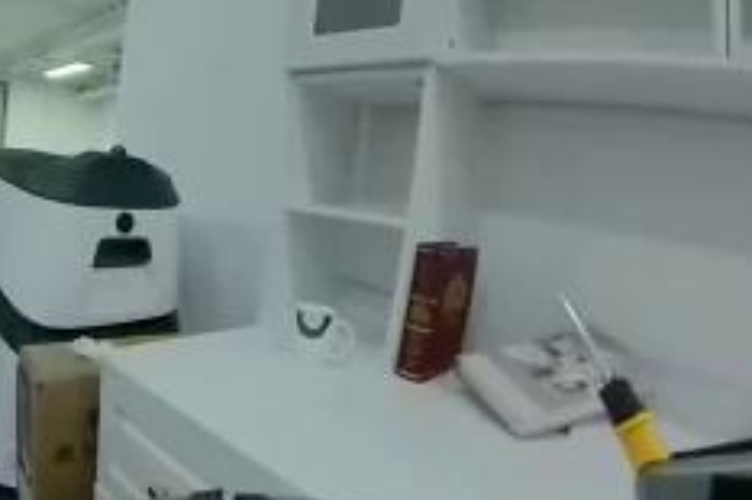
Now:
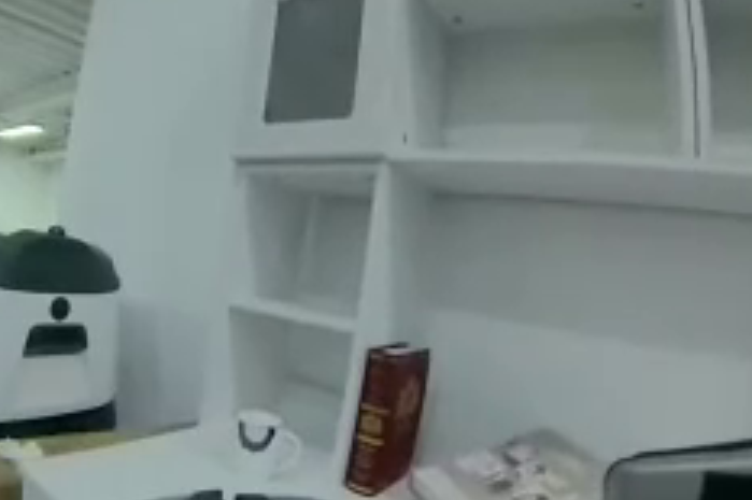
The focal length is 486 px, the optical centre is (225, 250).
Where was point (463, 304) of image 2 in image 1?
[510, 205]
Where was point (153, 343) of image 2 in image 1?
[212, 254]
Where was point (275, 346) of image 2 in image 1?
[329, 248]
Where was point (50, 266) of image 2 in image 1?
[114, 183]
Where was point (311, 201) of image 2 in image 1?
[362, 108]
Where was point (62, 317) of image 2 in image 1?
[127, 231]
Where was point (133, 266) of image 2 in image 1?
[191, 182]
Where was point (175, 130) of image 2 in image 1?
[227, 52]
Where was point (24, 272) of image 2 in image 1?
[90, 189]
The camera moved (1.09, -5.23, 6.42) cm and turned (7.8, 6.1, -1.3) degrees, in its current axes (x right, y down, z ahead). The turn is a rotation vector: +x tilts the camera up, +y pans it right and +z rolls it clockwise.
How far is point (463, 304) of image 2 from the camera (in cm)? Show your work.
Match in image 1: (510, 205)
Lens distortion: too large to triangulate
Depth by eye ≈ 84.6 cm
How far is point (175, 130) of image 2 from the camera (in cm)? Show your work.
Match in image 1: (227, 52)
Lens distortion: too large to triangulate
Depth by eye ≈ 146.1 cm
